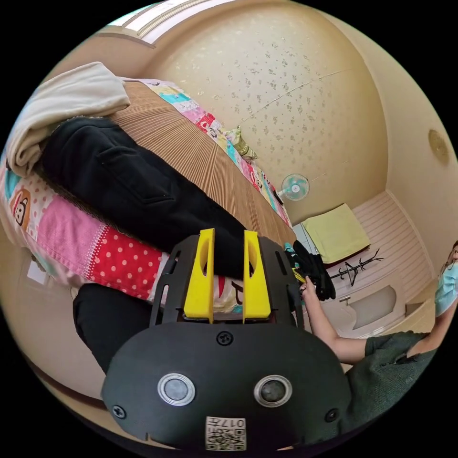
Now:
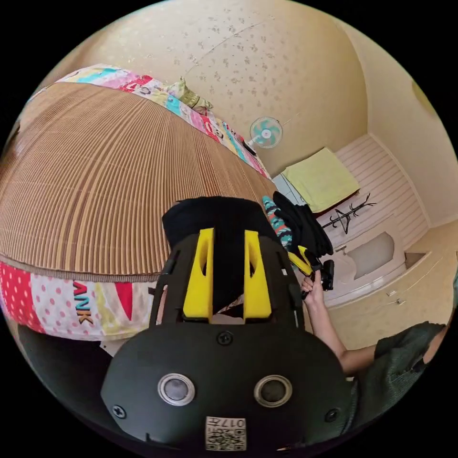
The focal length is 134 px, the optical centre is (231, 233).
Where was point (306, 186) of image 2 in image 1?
[321, 238]
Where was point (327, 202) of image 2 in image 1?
[338, 255]
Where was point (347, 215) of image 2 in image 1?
[355, 269]
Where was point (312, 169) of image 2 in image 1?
[329, 223]
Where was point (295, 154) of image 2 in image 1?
[316, 208]
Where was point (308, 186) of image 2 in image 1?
[323, 238]
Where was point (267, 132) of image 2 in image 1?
[296, 187]
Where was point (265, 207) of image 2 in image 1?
[286, 251]
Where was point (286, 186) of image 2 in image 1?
[303, 236]
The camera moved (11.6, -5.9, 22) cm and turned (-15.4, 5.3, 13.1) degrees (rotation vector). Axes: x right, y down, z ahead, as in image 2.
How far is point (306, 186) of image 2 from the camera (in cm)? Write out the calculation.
Match in image 1: (321, 238)
Lens distortion: too large to triangulate
Estimated depth ≈ 204.6 cm
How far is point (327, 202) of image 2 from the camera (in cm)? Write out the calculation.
Match in image 1: (338, 255)
Lens distortion: too large to triangulate
Estimated depth ≈ 187.4 cm
